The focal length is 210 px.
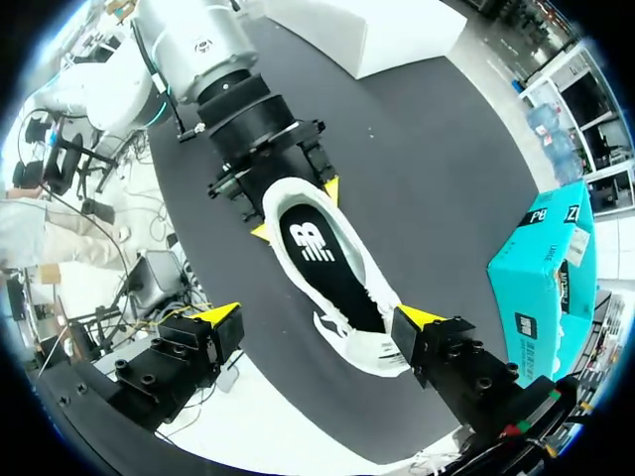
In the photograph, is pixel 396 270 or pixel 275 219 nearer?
pixel 275 219

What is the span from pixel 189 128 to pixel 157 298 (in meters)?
0.82

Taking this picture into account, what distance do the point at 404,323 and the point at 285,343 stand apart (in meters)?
0.24

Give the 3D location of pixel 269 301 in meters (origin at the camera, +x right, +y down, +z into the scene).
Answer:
(-0.071, 0.096, 0.282)

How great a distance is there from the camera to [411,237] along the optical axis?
284 mm

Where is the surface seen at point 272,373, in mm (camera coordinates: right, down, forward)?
(-75, 222, 276)

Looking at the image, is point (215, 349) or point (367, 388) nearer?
point (215, 349)

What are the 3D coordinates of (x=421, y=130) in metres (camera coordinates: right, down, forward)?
(0.172, -0.175, 0.294)

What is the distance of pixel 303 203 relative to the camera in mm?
242

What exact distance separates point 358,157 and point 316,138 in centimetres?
10.2

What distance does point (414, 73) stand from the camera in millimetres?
303

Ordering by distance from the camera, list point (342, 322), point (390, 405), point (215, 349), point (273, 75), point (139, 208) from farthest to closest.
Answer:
1. point (139, 208)
2. point (273, 75)
3. point (390, 405)
4. point (342, 322)
5. point (215, 349)

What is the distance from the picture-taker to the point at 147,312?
734 mm

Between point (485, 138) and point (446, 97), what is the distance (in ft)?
0.38

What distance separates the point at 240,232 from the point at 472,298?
0.39 meters

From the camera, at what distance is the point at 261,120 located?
12.7 centimetres

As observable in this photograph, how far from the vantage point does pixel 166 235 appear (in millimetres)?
1056

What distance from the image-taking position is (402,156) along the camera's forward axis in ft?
0.96

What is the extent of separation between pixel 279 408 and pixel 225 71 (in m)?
1.54

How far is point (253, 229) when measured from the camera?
236 mm

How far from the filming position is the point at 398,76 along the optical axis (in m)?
0.30

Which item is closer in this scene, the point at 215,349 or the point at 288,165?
the point at 215,349

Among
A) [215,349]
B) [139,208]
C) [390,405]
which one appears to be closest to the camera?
[215,349]
